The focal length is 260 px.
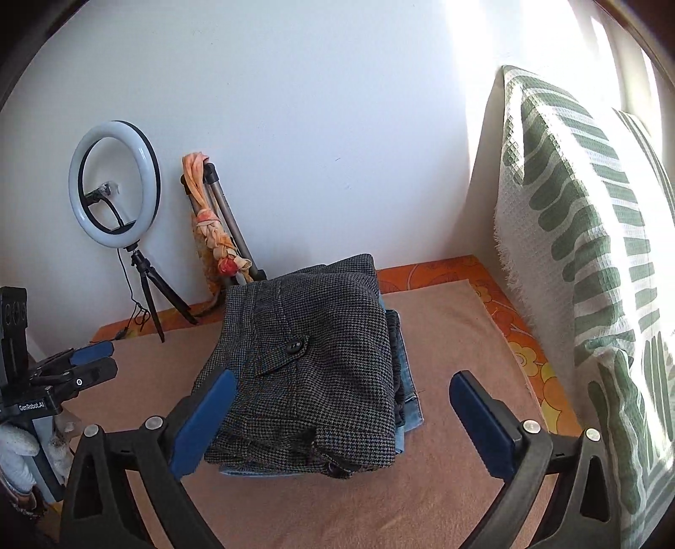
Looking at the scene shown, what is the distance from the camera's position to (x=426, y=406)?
0.33m

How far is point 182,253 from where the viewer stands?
489 mm

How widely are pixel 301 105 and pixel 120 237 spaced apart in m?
0.42

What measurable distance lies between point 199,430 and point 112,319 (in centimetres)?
85.8

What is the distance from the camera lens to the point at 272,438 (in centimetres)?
18.2

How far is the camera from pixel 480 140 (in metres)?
0.40

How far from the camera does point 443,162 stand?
46.3 cm

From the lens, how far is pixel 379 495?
0.801 ft

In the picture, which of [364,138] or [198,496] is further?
[364,138]

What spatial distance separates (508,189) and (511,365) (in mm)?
310

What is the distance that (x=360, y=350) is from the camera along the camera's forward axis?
210 mm

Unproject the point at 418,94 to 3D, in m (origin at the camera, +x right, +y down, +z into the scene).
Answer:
(0.151, -0.378, 0.373)

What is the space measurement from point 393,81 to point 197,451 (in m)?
0.55

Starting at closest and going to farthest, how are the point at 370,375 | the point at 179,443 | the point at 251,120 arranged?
the point at 179,443 < the point at 370,375 < the point at 251,120

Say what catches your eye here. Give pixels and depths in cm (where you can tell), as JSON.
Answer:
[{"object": "green-and-white pillow", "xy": [591, 262]}, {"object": "orange floral sheet", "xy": [519, 338], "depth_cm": 36.7}]

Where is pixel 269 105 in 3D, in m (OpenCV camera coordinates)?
(-0.118, -0.326, 0.356)

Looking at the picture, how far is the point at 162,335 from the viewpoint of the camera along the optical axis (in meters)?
0.49

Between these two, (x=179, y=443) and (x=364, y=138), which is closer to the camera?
(x=179, y=443)
